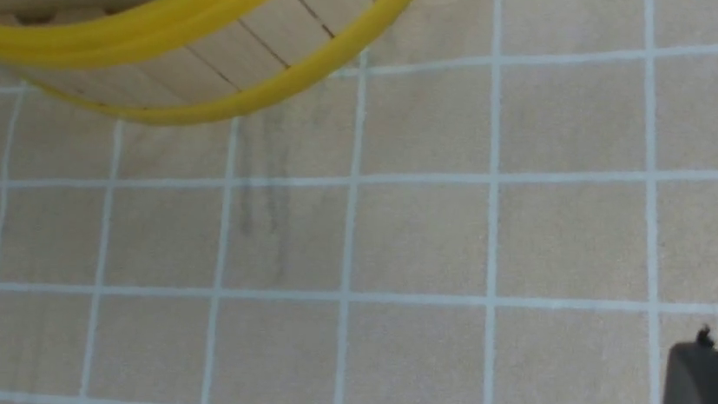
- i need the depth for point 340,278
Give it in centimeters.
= 27.5
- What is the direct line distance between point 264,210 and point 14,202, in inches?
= 4.4
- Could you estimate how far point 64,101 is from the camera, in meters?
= 0.330
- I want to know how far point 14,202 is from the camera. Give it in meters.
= 0.330
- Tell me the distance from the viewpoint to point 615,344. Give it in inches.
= 9.4
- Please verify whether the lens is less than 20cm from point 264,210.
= Nope
